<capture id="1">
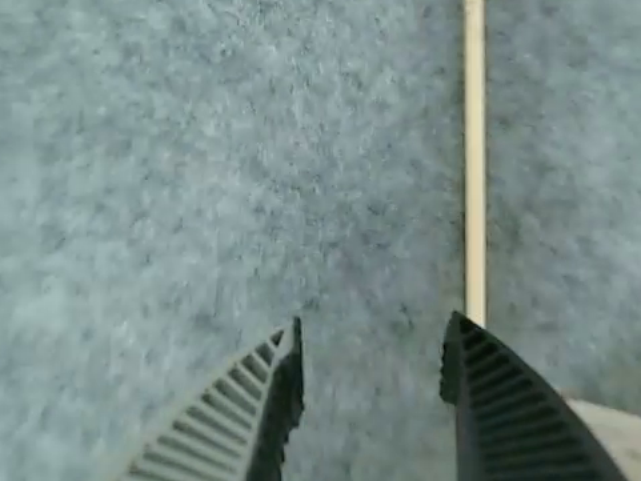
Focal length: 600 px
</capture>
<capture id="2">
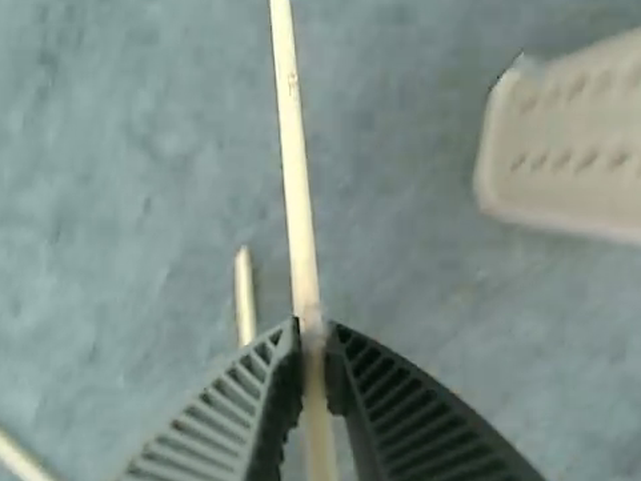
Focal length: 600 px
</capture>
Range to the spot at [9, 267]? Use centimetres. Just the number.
24.6
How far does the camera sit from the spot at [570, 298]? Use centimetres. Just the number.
29.0
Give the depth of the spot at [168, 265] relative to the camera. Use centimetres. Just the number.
25.6
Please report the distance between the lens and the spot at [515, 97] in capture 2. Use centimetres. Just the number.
26.1
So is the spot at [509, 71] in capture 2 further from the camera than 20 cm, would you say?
Yes
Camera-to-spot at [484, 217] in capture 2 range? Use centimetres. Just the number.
27.8
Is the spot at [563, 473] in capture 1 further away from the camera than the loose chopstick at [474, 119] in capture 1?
No
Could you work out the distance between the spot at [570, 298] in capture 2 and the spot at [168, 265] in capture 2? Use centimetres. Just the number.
19.0
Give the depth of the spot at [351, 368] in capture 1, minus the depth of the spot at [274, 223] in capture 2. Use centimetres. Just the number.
-8.0
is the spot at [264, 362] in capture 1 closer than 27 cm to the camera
Yes
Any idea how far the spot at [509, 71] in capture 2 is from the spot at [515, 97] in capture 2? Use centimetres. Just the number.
1.8
